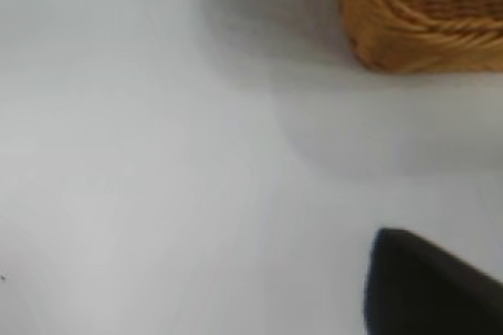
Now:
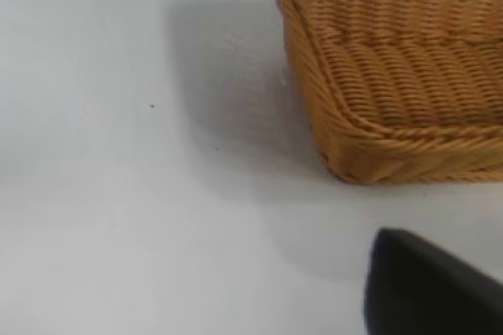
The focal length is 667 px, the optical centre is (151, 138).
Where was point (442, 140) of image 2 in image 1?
[494, 35]
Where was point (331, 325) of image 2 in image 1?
[345, 226]
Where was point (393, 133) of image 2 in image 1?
[440, 26]
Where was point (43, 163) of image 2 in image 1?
[39, 42]
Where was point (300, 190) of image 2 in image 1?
[322, 78]
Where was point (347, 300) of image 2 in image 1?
[364, 200]
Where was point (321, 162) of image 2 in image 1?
[347, 45]
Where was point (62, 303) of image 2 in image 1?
[62, 199]
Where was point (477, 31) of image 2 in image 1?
out of view
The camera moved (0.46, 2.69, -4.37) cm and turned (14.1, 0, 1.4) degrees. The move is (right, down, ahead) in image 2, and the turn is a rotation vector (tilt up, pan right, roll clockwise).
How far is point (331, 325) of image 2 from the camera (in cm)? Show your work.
In image 1: (345, 226)
Lens distortion: small
Without the rotation = (345, 226) rotated by (-14.1, 0, -1.4) degrees = (362, 397)
Shift in y = 397 − 325 = 72 px
Pixels from centre = 397 − 138 = 259 px
Depth = (focal length × move down − pixels from centre × move ahead) / shift = (667 × 2.69 − 259 × (-4.37)) / 72 = (1794.23 − (-1131.83)) / 72 = 2926.06 / 72 = 40.6 cm
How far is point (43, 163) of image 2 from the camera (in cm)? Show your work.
In image 1: (39, 42)
Lens distortion: small
Without the rotation = (39, 42) rotated by (-14.1, 0, -1.4) degrees = (39, 210)
Shift in y = 210 − 163 = 47 px
Pixels from centre = 210 − 138 = 72 px
Depth = (focal length × move down − pixels from centre × move ahead) / shift = (667 × 2.69 − 72 × (-4.37)) / 47 = (1794.23 − (-314.64)) / 47 = 2108.87 / 47 = 44.9 cm
